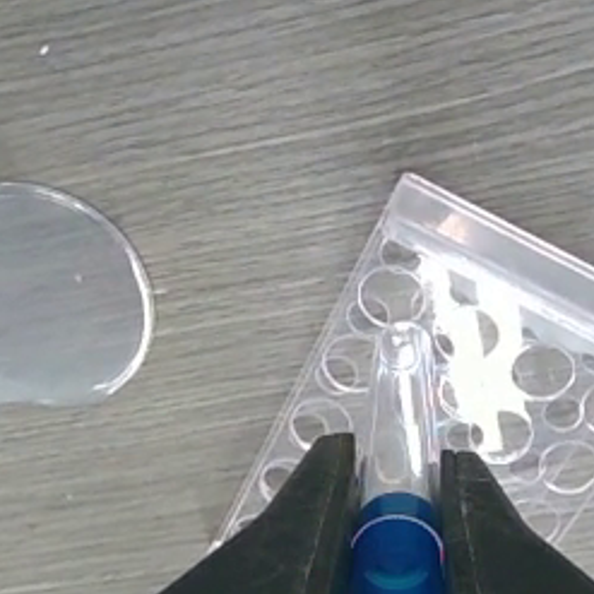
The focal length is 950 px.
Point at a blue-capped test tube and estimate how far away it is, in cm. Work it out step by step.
Position in the image: (398, 549)
Edge pixels: (361, 476), (434, 476)
Size in pixels = 434 − 361 = 73 px
Physical size ≈ 1.0 cm
Depth = focal length × physical size / size in pixels = 950 × 1.0 / 73 = 13.0 cm
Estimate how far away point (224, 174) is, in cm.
23.2
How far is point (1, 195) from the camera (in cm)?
23.7
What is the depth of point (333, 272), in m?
0.242
